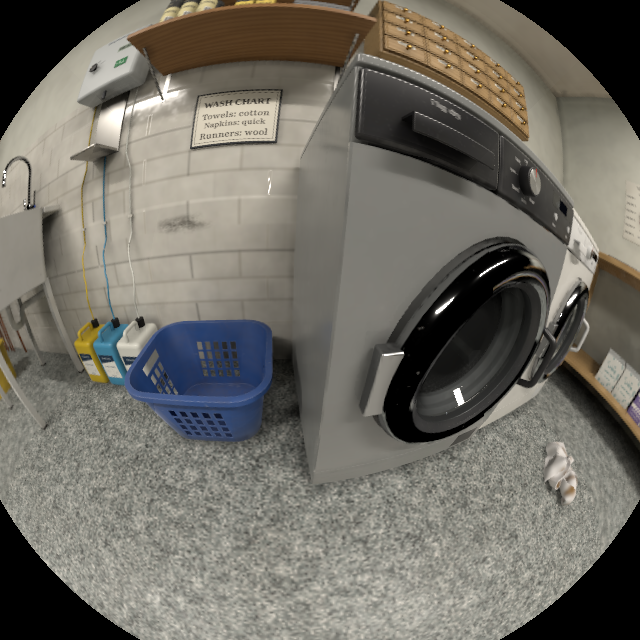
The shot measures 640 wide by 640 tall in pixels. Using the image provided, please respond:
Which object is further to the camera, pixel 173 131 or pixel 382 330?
pixel 173 131

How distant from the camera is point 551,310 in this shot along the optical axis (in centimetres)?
39.7

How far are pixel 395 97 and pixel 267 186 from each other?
63.1 cm

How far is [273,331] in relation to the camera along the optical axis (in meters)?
0.935

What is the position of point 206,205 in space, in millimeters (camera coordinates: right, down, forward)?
(-403, -407, 641)

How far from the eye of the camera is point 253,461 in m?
0.552

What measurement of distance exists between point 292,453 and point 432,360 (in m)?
0.551

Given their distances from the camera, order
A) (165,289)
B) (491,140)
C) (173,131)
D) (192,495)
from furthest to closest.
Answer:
1. (165,289)
2. (173,131)
3. (192,495)
4. (491,140)

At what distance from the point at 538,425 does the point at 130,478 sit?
1648mm

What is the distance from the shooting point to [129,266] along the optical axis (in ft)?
2.168

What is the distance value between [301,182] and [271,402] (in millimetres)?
751

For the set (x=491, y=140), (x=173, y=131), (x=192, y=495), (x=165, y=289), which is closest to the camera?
(x=491, y=140)

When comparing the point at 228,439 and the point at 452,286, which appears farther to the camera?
the point at 228,439

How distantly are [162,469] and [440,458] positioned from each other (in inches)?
35.44

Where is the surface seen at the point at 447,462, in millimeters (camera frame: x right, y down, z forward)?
(429, 480, 549)

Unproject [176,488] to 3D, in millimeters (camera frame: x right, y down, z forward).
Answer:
(-414, 486, 409)

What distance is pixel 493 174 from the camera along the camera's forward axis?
0.183m

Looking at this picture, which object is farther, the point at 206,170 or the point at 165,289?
the point at 165,289

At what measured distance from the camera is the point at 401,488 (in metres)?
0.489

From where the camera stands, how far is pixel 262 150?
1.927ft

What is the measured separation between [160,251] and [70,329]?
2.870 ft

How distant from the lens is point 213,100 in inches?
17.14

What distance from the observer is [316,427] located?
1.263 ft
